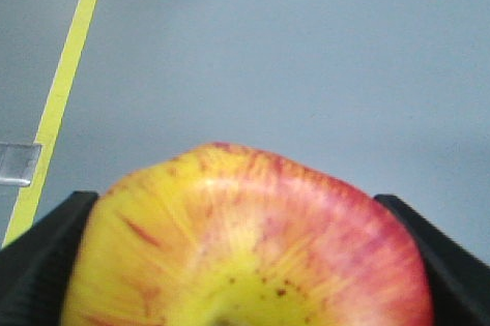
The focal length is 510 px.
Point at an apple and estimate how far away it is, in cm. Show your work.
Position in the image: (228, 256)
Endpoints: (78, 255), (419, 255)
Apparent size = 419 - 78 = 341 px
Real size ≈ 6.3 cm
Depth = focal length * real size / apparent size = 510 * 6.3 / 341 = 9.4 cm
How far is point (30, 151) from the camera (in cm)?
130.6
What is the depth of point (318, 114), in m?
1.342
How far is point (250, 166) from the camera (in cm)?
10.0
